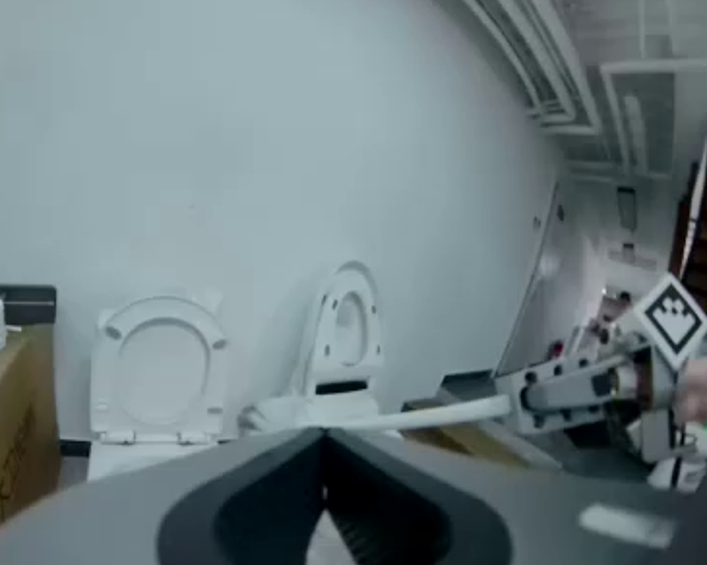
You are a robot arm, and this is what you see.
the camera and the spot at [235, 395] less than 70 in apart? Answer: Yes
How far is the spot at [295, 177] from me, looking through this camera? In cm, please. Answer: 108.7 cm
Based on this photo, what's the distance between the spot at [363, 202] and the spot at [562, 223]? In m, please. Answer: 3.019 m
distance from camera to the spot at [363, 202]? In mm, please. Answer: 1310 mm
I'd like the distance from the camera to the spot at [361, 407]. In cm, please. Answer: 123.1 cm
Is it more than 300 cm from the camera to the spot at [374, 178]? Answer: No
